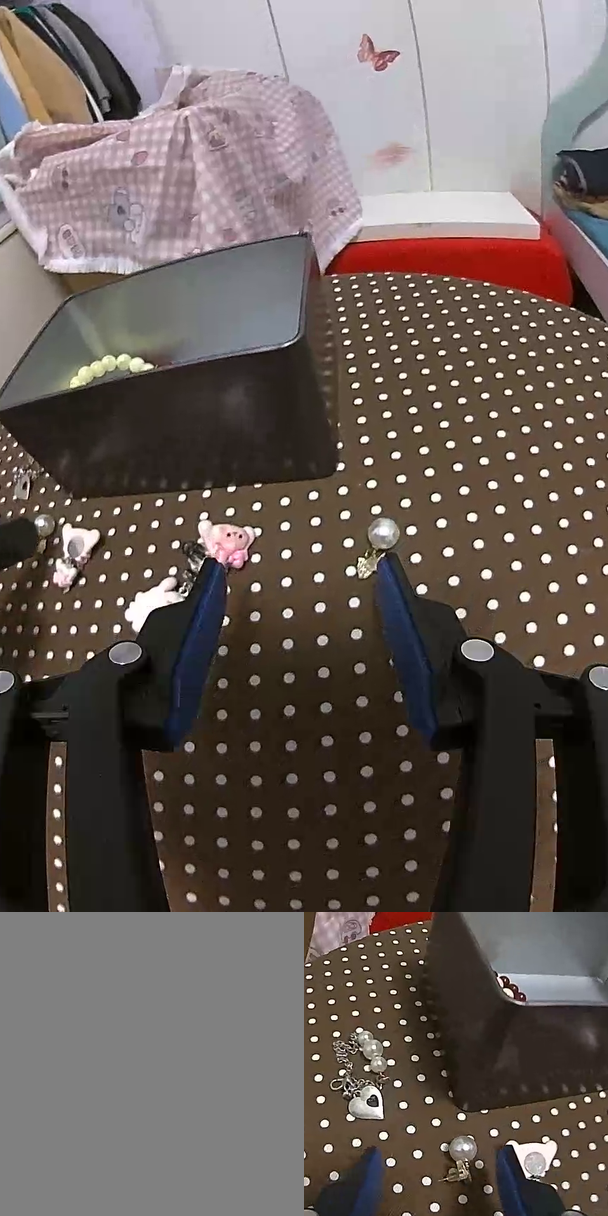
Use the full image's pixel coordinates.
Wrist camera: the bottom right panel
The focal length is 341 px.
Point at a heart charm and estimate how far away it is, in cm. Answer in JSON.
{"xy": [366, 1106], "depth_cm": 14.4}
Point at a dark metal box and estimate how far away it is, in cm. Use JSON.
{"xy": [557, 1053], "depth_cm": 12.9}
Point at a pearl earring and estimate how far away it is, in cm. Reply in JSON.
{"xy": [461, 1154], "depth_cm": 13.4}
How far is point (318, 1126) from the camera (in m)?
0.14
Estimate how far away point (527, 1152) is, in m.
0.14
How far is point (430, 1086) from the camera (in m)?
0.16
